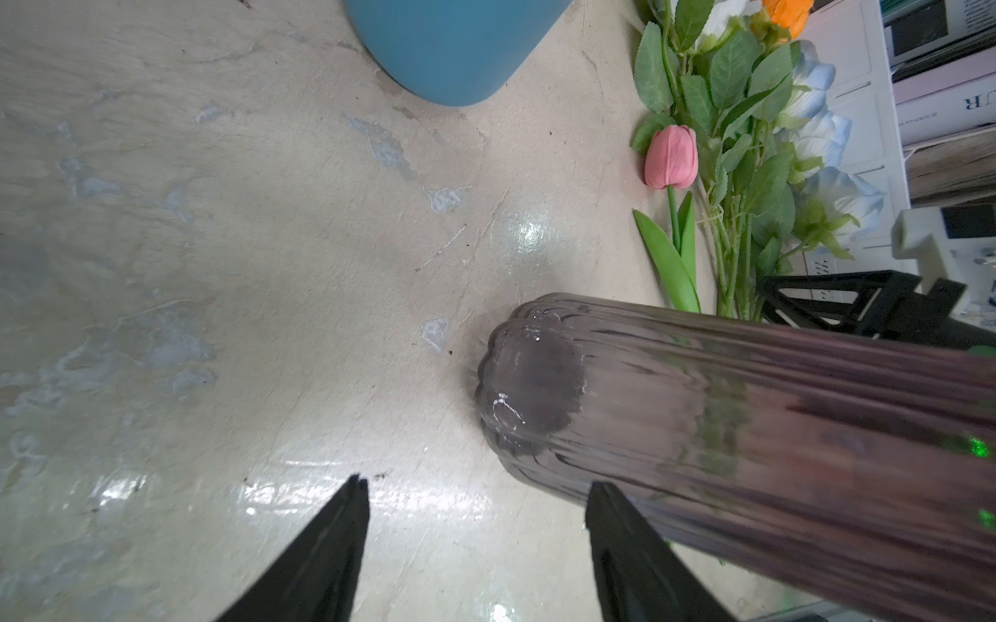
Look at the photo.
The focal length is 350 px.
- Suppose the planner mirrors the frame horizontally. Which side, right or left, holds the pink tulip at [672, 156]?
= left
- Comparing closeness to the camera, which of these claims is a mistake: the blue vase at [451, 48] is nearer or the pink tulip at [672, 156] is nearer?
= the pink tulip is nearer
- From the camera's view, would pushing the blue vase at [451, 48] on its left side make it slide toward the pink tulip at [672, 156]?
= yes
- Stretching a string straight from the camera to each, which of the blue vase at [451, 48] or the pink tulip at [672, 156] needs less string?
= the blue vase
